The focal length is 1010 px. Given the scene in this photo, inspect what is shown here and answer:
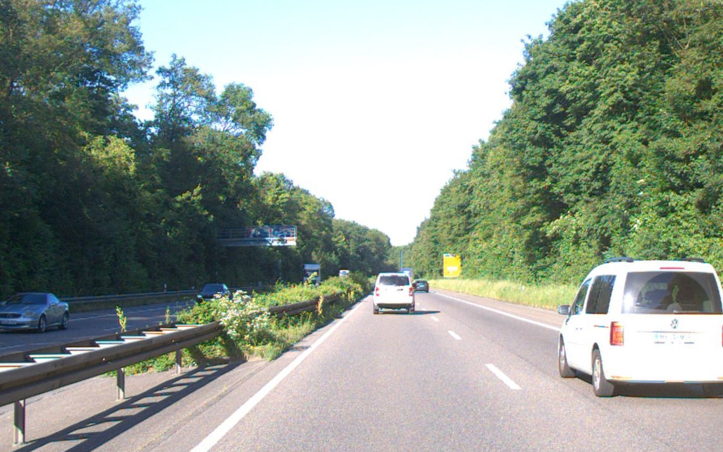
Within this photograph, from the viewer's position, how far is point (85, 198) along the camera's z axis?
62198 millimetres

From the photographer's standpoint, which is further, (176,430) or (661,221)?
(661,221)

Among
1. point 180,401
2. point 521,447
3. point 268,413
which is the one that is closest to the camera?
point 521,447

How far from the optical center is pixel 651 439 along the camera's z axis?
9.65 metres

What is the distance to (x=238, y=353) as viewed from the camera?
65.8ft

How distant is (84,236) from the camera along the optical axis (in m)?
60.6

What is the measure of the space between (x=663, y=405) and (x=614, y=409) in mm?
832

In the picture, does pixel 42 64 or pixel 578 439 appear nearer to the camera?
pixel 578 439

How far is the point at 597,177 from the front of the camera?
206ft

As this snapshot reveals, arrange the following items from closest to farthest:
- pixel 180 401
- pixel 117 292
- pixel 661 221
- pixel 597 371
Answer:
pixel 180 401, pixel 597 371, pixel 661 221, pixel 117 292

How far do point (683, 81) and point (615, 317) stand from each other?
28.4 meters

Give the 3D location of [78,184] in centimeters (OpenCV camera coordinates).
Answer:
(-1689, -235, 6164)

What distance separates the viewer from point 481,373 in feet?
54.0

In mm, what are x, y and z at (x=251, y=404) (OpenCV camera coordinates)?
(-1319, 2052, 12187)

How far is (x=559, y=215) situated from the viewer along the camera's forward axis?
71.4m

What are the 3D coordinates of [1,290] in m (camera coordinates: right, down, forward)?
(-16.96, 2.94, 48.53)

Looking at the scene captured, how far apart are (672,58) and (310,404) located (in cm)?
3611

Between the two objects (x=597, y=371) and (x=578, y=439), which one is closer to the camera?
(x=578, y=439)

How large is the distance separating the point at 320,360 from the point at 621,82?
3734cm

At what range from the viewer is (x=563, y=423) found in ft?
35.2

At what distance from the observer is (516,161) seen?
73929 mm

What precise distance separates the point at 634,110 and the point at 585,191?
10682 mm

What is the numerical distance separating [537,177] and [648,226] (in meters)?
21.4
